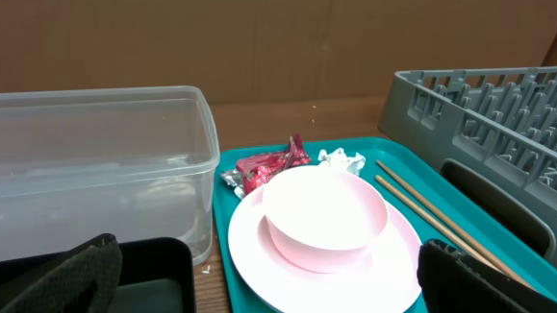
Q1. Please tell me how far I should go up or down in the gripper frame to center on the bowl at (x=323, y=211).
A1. down 14.5cm

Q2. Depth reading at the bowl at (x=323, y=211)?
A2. around 33.8cm

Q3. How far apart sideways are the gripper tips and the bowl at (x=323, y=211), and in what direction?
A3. right 5.7cm

